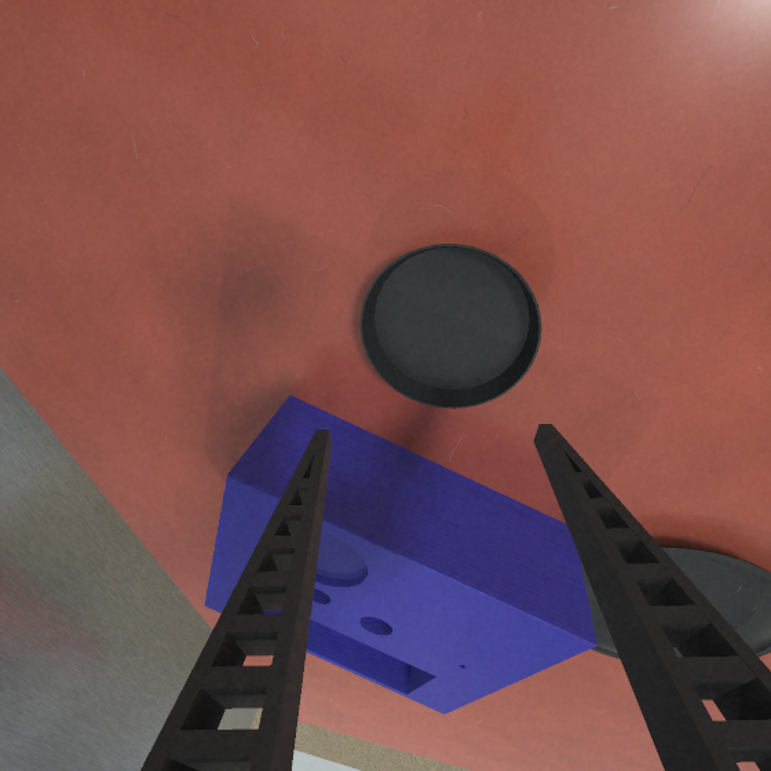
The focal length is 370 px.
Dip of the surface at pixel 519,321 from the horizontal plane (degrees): 0 degrees
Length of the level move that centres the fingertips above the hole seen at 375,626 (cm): 17 cm
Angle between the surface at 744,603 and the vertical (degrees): 90 degrees
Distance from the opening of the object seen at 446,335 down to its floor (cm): 1 cm
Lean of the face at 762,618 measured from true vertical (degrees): 66 degrees
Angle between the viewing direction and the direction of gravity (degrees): 36 degrees
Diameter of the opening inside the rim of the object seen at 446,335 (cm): 8 cm
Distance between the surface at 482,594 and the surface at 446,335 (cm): 13 cm
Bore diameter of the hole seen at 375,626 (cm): 2 cm
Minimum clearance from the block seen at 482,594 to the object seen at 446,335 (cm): 5 cm
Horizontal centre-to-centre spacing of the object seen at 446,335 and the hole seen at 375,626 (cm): 17 cm
